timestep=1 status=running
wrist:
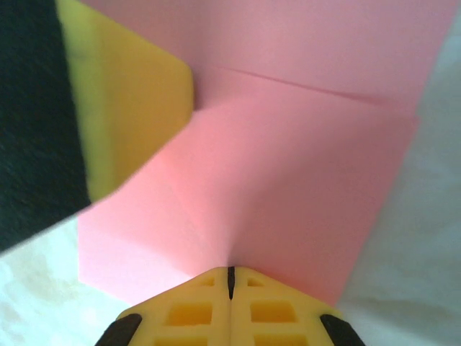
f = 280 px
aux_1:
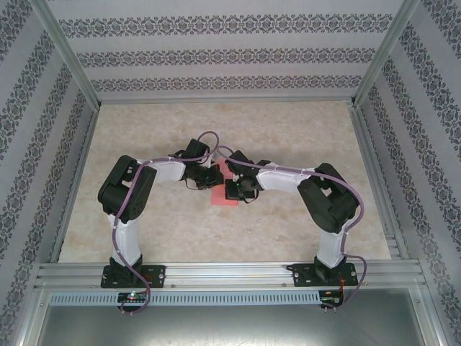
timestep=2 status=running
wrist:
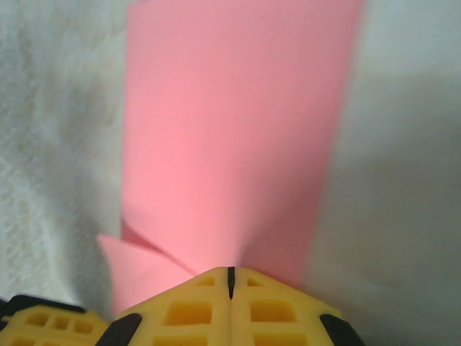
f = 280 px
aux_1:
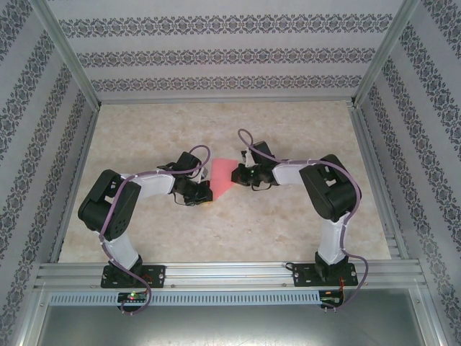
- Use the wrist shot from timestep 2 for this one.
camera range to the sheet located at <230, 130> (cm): 9.2
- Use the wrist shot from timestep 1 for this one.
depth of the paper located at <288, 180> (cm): 7.9
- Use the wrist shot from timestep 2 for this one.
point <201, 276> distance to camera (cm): 8.3
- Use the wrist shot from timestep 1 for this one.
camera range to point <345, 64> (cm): 6.7
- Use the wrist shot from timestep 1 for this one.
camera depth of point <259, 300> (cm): 7.0
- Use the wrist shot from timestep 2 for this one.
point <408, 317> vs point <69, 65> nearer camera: point <408, 317>
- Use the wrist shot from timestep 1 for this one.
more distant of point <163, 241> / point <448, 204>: point <163, 241>
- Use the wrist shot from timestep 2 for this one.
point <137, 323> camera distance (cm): 6.0
